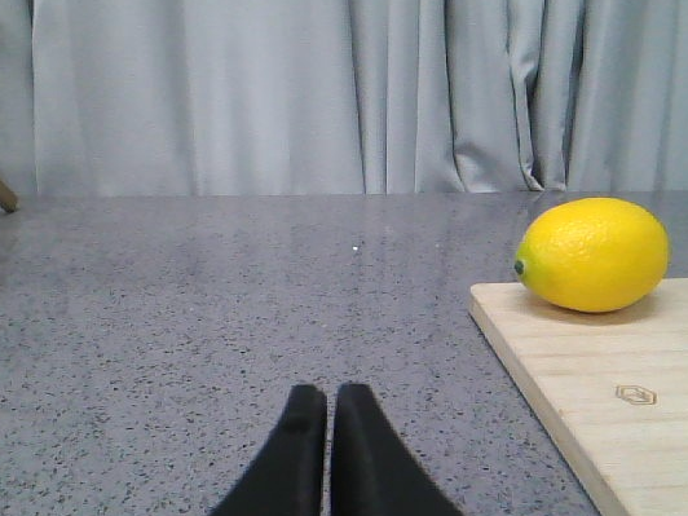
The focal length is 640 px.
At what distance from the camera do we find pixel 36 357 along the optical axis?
0.36 metres

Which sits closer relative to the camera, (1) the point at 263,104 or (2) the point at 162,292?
(2) the point at 162,292

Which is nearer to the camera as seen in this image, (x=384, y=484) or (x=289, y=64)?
(x=384, y=484)

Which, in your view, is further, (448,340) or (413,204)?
(413,204)

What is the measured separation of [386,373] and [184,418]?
10.8 cm

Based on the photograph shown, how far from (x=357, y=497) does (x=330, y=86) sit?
652 millimetres

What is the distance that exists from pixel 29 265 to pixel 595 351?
42.3 centimetres

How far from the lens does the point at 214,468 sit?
27.1 centimetres

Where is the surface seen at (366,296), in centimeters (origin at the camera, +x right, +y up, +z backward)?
(1.6, -2.7, -44.8)

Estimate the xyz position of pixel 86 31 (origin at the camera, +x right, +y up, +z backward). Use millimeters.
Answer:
(-269, 236, -661)

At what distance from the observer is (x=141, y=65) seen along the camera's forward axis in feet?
2.23

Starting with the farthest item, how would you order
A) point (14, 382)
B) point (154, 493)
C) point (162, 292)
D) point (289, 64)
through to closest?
point (289, 64), point (162, 292), point (14, 382), point (154, 493)

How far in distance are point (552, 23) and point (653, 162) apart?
0.22m

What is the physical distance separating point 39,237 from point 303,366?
356mm

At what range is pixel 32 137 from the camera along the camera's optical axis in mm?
703

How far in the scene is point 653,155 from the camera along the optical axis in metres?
0.76

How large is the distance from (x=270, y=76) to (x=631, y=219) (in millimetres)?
457

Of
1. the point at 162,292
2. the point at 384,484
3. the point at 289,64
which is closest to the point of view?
the point at 384,484

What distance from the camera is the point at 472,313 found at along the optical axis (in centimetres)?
40.4

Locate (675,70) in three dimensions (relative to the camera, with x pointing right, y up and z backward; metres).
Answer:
(0.377, 0.213, -0.735)

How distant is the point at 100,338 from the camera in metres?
0.39

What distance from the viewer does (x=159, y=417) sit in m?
0.31

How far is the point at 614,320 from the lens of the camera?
1.198 ft
